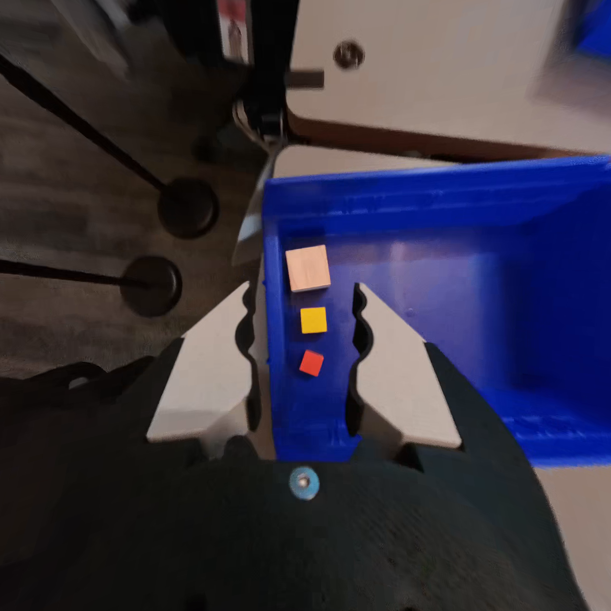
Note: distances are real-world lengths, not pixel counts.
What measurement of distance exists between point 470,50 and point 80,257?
4.402 feet

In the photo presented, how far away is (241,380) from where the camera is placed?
76mm

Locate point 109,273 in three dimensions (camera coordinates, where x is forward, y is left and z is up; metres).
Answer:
(1.041, 0.794, 0.130)

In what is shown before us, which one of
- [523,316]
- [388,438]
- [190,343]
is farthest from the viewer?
[523,316]

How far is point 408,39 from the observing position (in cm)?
28.3

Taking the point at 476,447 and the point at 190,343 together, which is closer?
the point at 476,447

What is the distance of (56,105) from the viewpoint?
497mm

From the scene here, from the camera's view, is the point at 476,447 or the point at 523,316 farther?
the point at 523,316

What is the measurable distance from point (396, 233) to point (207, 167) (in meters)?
1.015

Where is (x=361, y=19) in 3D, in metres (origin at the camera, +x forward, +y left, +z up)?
(0.285, -0.062, 0.318)

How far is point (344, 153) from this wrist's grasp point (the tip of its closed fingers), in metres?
0.214

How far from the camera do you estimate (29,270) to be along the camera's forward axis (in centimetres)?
57.5

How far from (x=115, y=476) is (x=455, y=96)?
401 millimetres

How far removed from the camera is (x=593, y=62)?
27.7 centimetres

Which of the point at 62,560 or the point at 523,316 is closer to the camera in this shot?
the point at 62,560

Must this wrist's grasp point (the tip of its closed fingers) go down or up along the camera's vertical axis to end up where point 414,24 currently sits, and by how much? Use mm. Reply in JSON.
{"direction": "up", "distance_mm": 296}

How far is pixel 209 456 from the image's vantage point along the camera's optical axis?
0.065 m

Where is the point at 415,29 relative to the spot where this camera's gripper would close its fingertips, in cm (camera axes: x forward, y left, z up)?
(13.1, -12.2, 29.1)

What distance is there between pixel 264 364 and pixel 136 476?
23.6 cm

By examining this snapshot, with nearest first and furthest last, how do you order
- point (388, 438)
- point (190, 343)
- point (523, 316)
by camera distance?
point (388, 438), point (190, 343), point (523, 316)

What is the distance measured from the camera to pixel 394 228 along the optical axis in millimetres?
279

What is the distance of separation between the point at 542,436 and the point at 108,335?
1.289 meters

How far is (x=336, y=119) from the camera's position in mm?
282

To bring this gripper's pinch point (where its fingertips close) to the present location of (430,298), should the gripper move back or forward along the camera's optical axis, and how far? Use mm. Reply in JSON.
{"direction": "forward", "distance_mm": 128}

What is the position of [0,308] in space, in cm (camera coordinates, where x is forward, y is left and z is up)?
(105.4, 125.5, -1.2)

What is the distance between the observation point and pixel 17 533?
21.3 cm

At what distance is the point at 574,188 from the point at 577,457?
208 millimetres
